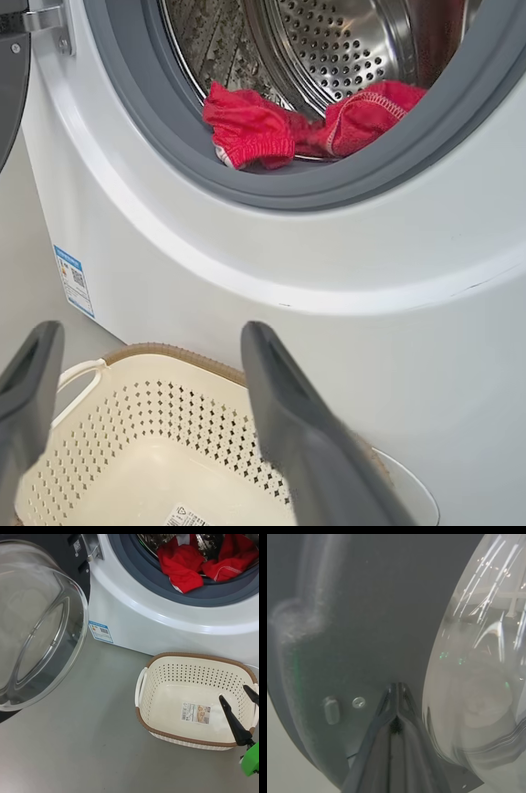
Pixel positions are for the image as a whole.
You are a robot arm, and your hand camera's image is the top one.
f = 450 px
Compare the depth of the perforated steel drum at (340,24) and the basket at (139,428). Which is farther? The perforated steel drum
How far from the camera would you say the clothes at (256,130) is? 410 mm
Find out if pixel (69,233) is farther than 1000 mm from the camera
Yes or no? No
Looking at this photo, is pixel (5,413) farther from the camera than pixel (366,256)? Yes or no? No
